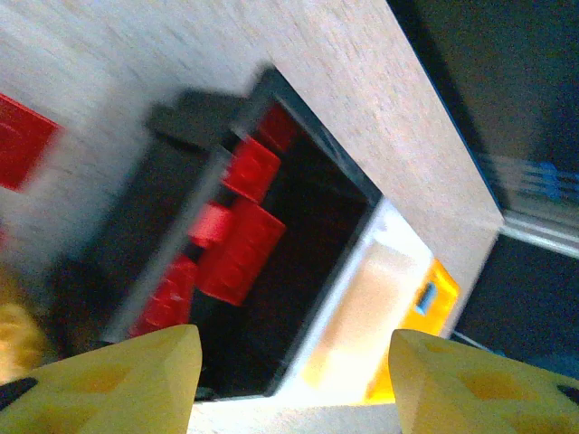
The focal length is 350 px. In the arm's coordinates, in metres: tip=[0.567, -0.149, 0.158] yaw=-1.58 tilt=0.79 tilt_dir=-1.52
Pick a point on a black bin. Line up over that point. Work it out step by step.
Black bin: pixel (172, 240)
Spot straight below the gripper: (150, 236)
Gap right in the image ~ 0.000 m
Gap up in the image ~ 0.008 m
Image right, in the arm's axes = (cos(yaw), sin(yaw)) = (cos(-1.58), sin(-1.58)) = (-0.009, -1.000)
Image up, in the arm's axes = (-sin(yaw), cos(yaw)) = (1.000, -0.009)
Move = gap right * image right + gap up * image up = 0.000 * (-0.009, -1.000) + 0.008 * (1.000, -0.009) = (0.008, 0.000) m
New position = tip + move = (0.567, -0.149) + (0.008, 0.000) = (0.575, -0.149) m
Distance to move = sqrt(0.008**2 + 0.000**2) = 0.008 m
Already lined up (within 0.02 m)? 0.008 < 0.02, so yes
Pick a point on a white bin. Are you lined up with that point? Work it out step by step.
White bin: pixel (384, 286)
Spot straight below the gripper: (150, 236)
Gap right in the image ~ 0.196 m
Gap up in the image ~ -0.121 m
Image right, in the arm's axes = (cos(yaw), sin(yaw)) = (cos(-1.58), sin(-1.58)) = (-0.009, -1.000)
Image up, in the arm's axes = (-sin(yaw), cos(yaw)) = (1.000, -0.009)
Move = gap right * image right + gap up * image up = 0.196 * (-0.009, -1.000) + (-0.121) * (1.000, -0.009) = (-0.123, -0.195) m
New position = tip + move = (0.567, -0.149) + (-0.123, -0.195) = (0.444, -0.344) m
Distance to move = sqrt((-0.123)**2 + (-0.195)**2) = 0.231 m
Lined up (within 0.02 m)? 0.231 >= 0.02, so no
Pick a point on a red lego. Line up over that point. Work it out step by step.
Red lego: pixel (19, 141)
Spot straight below the gripper: (150, 236)
Gap right in the image ~ -0.030 m
Gap up in the image ~ 0.041 m
Image right, in the arm's axes = (cos(yaw), sin(yaw)) = (cos(-1.58), sin(-1.58)) = (-0.009, -1.000)
Image up, in the arm's axes = (-sin(yaw), cos(yaw)) = (1.000, -0.009)
Move = gap right * image right + gap up * image up = -0.030 * (-0.009, -1.000) + 0.041 * (1.000, -0.009) = (0.041, 0.030) m
New position = tip + move = (0.567, -0.149) + (0.041, 0.030) = (0.608, -0.119) m
Distance to move = sqrt(0.041**2 + 0.030**2) = 0.051 m
Already lined up (within 0.02 m)? 0.051 >= 0.02, so no
